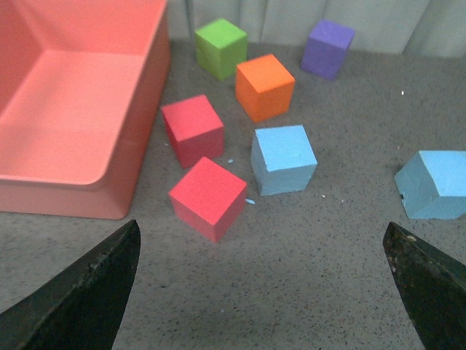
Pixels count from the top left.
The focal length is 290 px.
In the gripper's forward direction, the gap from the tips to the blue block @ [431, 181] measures 19.2 cm.
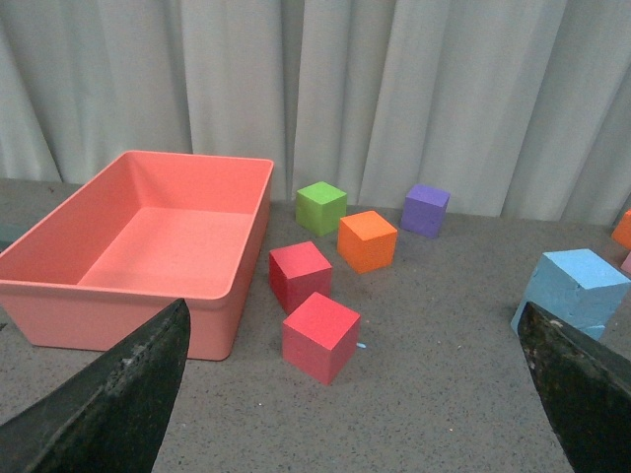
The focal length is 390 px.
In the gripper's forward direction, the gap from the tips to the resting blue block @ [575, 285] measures 23.2 cm.
